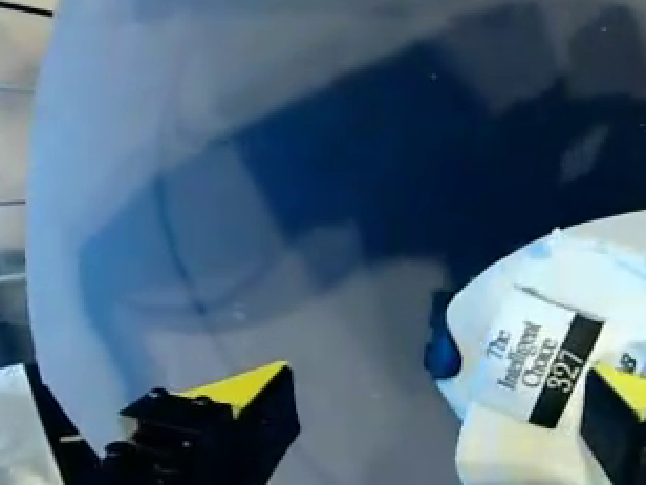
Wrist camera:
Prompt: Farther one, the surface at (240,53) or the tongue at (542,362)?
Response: The surface at (240,53).

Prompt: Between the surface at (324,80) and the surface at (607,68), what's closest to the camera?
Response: The surface at (607,68).

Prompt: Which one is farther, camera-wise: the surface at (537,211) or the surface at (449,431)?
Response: The surface at (449,431).

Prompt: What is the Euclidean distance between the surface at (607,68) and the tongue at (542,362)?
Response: 11.2 centimetres.

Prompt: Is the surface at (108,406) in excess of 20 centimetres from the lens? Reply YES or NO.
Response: YES.

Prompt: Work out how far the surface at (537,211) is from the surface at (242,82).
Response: 17.5 centimetres.

